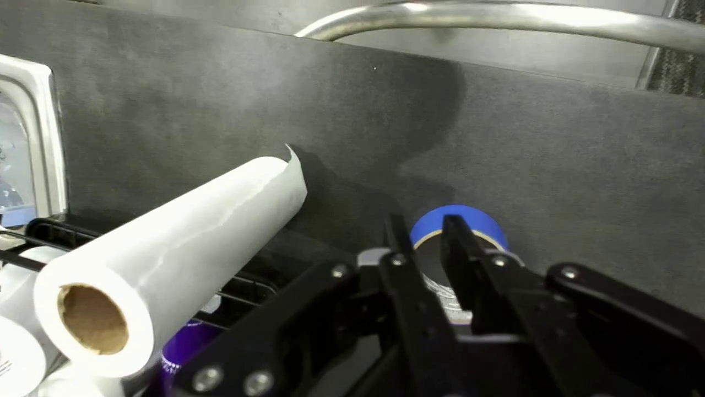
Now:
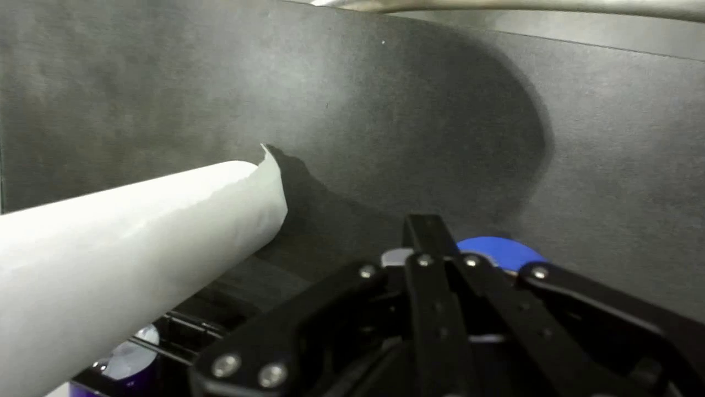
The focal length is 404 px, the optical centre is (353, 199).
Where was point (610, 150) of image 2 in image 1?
[534, 142]
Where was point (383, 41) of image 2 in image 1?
[375, 67]
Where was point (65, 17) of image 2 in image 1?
[119, 46]
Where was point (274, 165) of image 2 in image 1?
[296, 160]
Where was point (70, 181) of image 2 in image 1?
[128, 176]
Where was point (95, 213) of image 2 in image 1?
[203, 207]
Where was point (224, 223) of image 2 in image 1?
[272, 206]
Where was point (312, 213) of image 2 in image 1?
[325, 193]
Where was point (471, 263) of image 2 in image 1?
on the gripper
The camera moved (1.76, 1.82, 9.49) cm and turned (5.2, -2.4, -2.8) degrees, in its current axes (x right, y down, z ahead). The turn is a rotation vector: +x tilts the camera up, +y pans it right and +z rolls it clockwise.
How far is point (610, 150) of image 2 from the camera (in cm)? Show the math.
In image 1: (534, 142)
Lens distortion: small
Corrected for the turn = (534, 142) rotated by (-5.2, 2.4, 2.8) degrees = (555, 188)
Shift in x = 555 - 610 = -55 px
Pixels from centre = 555 - 353 = 202 px
Depth = (focal length * move right - pixels from centre * move ahead) / shift = (404 * 1.76 - 202 * 9.49) / (-55) = (711.04 - 1916.98) / (-55) = -1205.94 / (-55) = 21.9 cm
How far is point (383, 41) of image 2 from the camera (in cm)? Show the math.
In image 1: (375, 67)
Lens distortion: small
Corrected for the turn = (375, 67) rotated by (-5.2, 2.4, 2.8) degrees = (397, 108)
Shift in y = 108 - 41 = 67 px
Pixels from centre = 108 - 199 = -91 px
Depth = (focal length * move down - pixels from centre * move ahead) / shift = (404 * 1.82 - (-91) * 9.49) / 67 = (735.28 - (-863.59)) / 67 = 1598.87 / 67 = 23.9 cm
